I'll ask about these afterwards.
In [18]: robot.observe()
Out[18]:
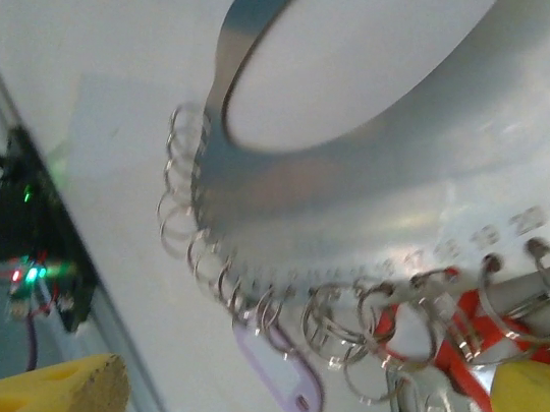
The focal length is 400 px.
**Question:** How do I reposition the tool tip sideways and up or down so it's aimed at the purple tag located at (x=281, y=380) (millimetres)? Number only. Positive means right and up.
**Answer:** -11, -49

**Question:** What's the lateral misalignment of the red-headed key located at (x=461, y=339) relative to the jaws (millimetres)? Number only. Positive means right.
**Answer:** 39

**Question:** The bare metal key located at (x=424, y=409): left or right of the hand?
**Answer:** right

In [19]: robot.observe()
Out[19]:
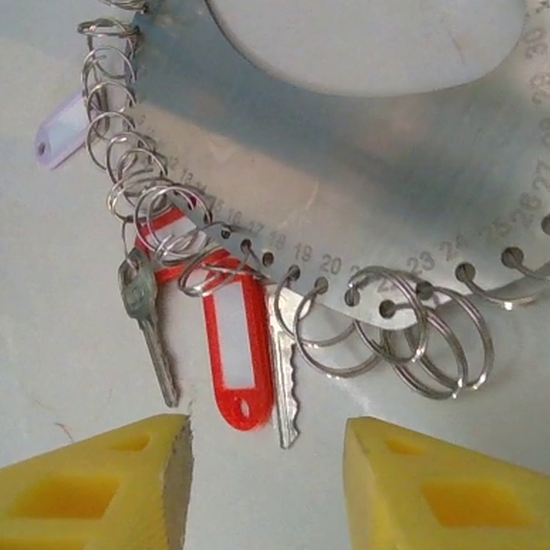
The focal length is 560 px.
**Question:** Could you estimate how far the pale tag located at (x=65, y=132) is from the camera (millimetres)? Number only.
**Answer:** 235

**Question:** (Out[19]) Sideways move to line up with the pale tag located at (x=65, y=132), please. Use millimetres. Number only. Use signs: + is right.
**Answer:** -85

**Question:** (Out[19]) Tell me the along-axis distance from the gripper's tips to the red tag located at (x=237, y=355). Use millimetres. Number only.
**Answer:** 58

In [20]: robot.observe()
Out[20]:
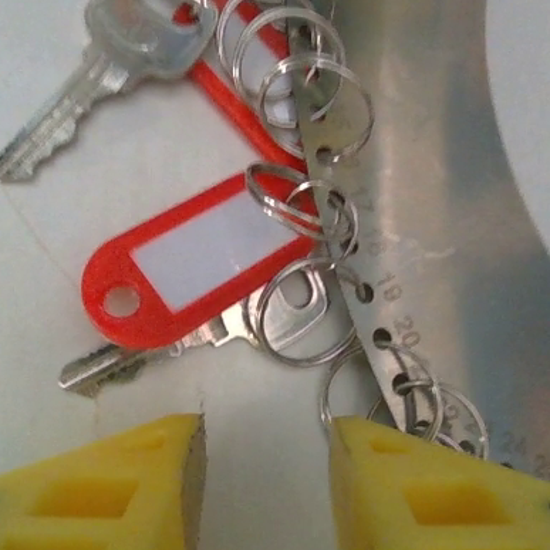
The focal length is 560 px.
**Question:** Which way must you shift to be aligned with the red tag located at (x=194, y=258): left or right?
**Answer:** left

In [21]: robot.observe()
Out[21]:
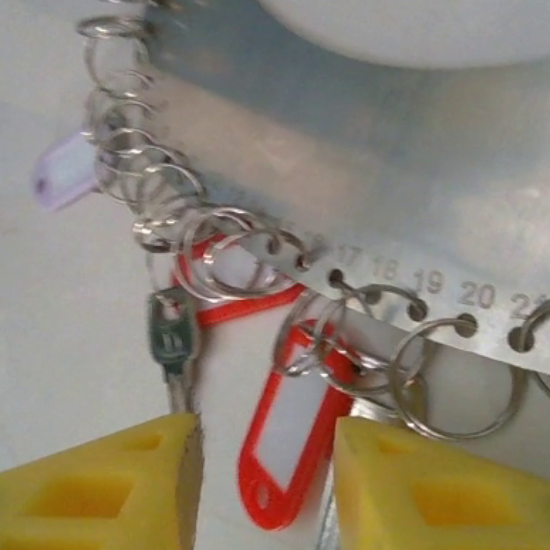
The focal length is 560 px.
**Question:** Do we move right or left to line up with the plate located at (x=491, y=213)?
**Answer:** right

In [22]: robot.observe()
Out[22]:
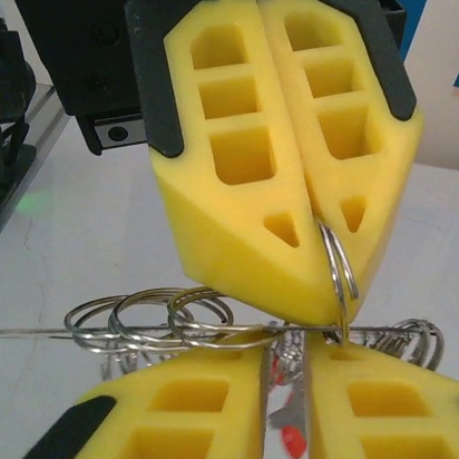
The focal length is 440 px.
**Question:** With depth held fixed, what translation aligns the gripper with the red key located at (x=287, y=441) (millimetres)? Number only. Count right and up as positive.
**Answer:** 3, -179

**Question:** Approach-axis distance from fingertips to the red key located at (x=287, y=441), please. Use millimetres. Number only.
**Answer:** 98

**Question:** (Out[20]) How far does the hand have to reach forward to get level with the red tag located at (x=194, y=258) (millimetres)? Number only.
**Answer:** 21

